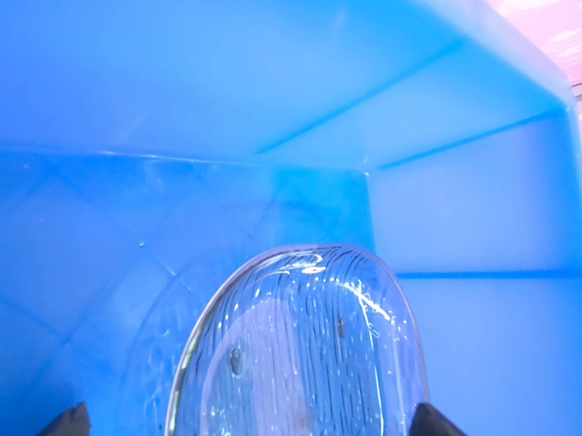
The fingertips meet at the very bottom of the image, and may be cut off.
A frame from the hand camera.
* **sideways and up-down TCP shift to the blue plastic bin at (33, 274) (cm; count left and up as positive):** [6.4, 3.2]
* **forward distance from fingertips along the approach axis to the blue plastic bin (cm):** 2.2
